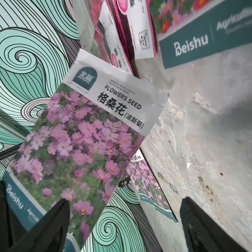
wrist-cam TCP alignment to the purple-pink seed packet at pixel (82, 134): 0.04 m to the left / 0.02 m up
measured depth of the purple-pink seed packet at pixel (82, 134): 0.14 m
